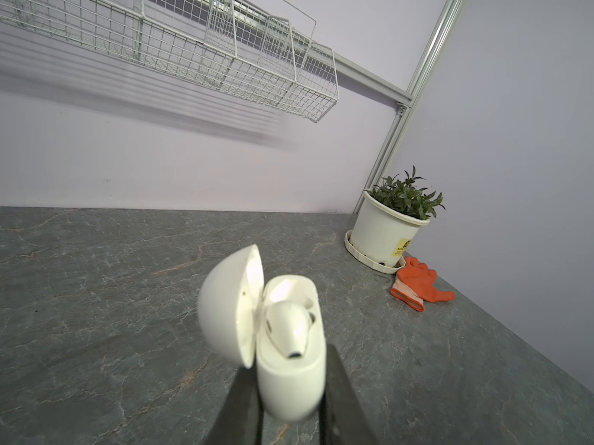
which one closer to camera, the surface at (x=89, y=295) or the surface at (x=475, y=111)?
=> The surface at (x=89, y=295).
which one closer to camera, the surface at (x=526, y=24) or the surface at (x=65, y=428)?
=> The surface at (x=65, y=428).
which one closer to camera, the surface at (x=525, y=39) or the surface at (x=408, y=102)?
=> The surface at (x=525, y=39).
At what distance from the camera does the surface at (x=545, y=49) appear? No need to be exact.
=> 61 centimeters.
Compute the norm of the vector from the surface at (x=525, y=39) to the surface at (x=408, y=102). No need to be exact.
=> 28 centimeters.
